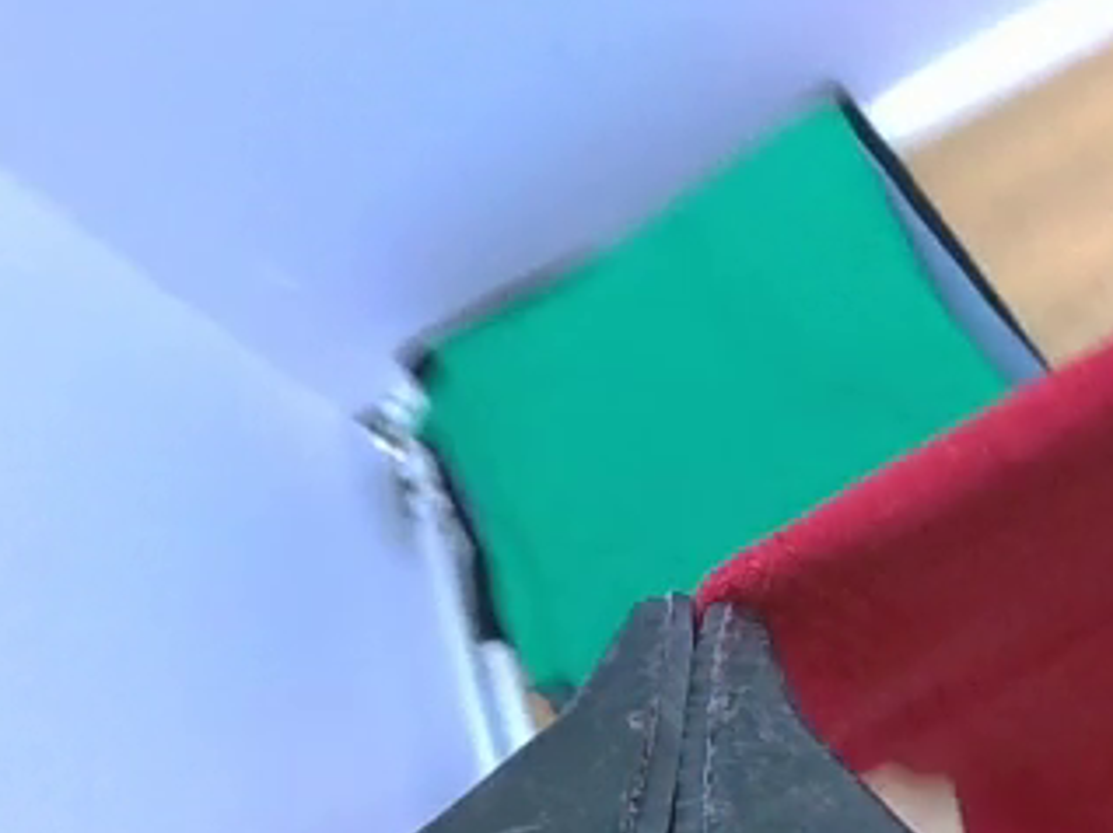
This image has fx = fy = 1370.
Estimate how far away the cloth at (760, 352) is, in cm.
63.2
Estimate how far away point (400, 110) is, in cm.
59.1
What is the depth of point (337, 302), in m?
0.67
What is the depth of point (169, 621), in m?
0.51
